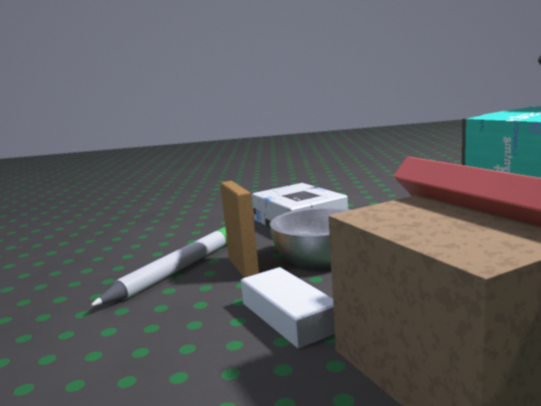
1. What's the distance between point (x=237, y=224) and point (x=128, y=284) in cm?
7.0 cm
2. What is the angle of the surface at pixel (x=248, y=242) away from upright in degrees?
0°
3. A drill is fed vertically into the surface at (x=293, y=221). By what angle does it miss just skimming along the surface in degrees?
5°
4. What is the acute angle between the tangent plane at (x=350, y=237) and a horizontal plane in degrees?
90°
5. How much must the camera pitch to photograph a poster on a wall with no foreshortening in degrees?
15°
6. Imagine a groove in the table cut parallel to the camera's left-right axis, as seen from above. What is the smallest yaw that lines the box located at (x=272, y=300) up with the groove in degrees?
61°
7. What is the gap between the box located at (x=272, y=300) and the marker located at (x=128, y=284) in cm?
6.2 cm
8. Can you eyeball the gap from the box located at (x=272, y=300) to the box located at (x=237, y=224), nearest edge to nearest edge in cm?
2.5 cm
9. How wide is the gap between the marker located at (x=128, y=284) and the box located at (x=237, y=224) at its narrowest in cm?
1.5 cm
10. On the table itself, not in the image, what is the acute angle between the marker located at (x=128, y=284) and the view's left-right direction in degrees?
58°
